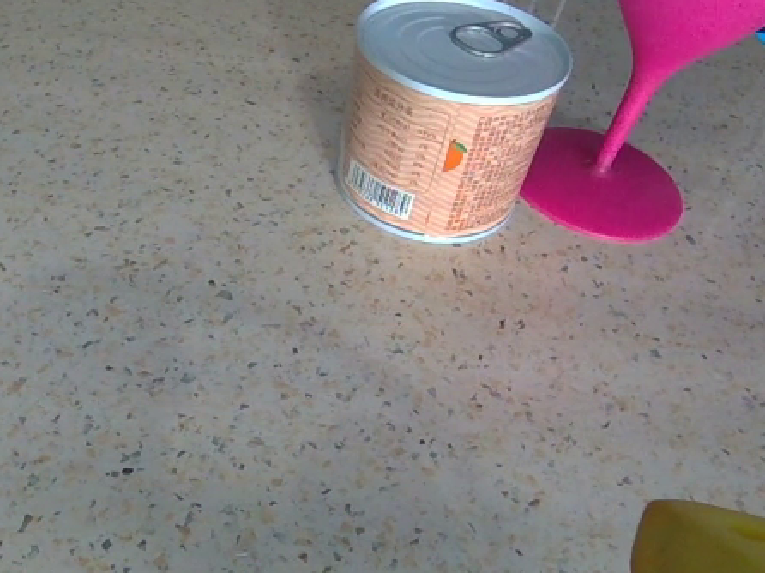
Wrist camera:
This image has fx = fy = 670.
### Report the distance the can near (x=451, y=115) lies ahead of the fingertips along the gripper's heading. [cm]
15.5 centimeters

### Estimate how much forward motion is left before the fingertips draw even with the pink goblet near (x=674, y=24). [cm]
17.3 centimeters

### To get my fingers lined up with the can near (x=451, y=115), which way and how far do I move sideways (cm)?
5.1 centimeters right

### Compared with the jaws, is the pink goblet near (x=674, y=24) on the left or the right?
right

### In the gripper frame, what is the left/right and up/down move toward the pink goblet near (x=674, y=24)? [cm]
12.7 centimeters right and 5.3 centimeters up

